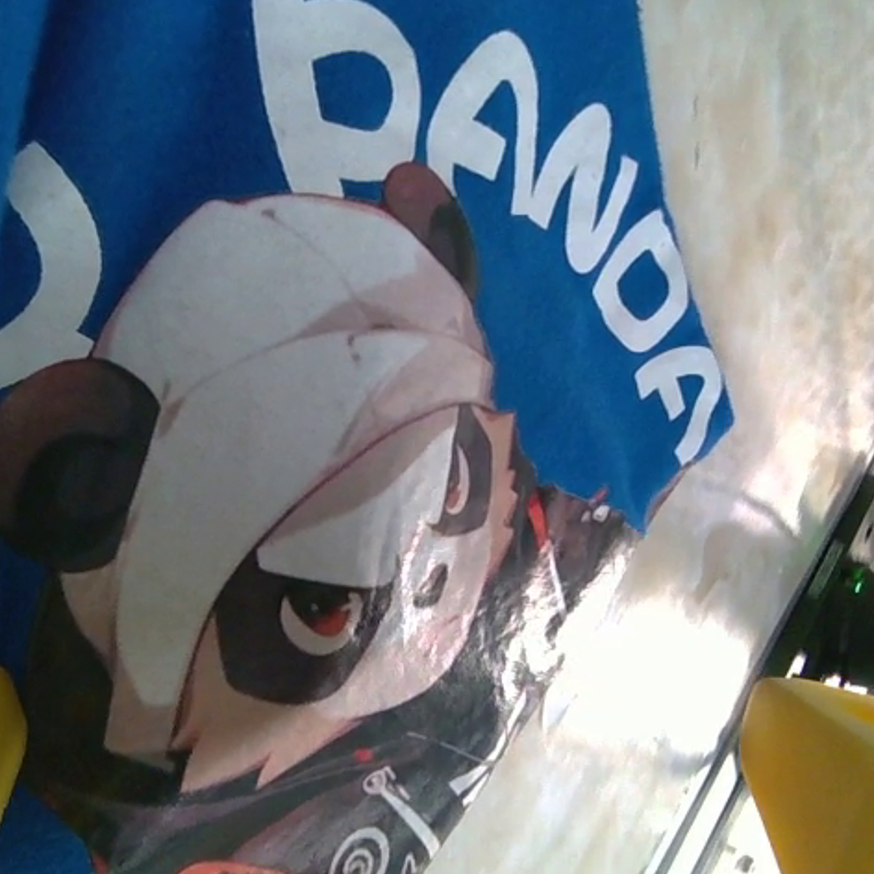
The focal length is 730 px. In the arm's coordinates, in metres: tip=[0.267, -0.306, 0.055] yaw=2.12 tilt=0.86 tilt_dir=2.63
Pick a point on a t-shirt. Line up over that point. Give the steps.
T-shirt: pixel (337, 232)
Spot straight below the gripper: (320, 686)
Gap right in the image ≈ 0.004 m
Gap up in the image ≈ 0.063 m
Image right, in the arm's axes = (cos(yaw), sin(yaw)) = (cos(2.12), sin(2.12)) = (-0.522, 0.853)
Image up, in the arm's axes = (-sin(yaw), cos(yaw)) = (-0.853, -0.522)
Move = gap right × image right + gap up × image up = 0.004 × (-0.522, 0.853) + 0.063 × (-0.853, -0.522) = (-0.056, -0.029) m
Goal = tip + move = (0.267, -0.306) + (-0.056, -0.029) = (0.211, -0.335) m
Length of the move = √((-0.056)² + (-0.029)²) = 0.063 m
Lined up to begin with (within 0.02 m)? 0.063 ≥ 0.02, so no
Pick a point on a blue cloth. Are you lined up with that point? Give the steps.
Blue cloth: pixel (0, 154)
Spot straight below the gripper: (320, 686)
Gap right in the image ≈ -0.038 m
Gap up in the image ≈ 0.067 m
Image right, in the arm's axes = (cos(yaw), sin(yaw)) = (cos(2.12), sin(2.12)) = (-0.522, 0.853)
Image up, in the arm's axes = (-sin(yaw), cos(yaw)) = (-0.853, -0.522)
Move = gap right × image right + gap up × image up = -0.038 × (-0.522, 0.853) + 0.067 × (-0.853, -0.522) = (-0.037, -0.067) m
Goal = tip + move = (0.267, -0.306) + (-0.037, -0.067) = (0.230, -0.373) m
Length of the move = √((-0.037)² + (-0.067)²) = 0.077 m
Lined up (within 0.02 m)? 0.077 ≥ 0.02, so no
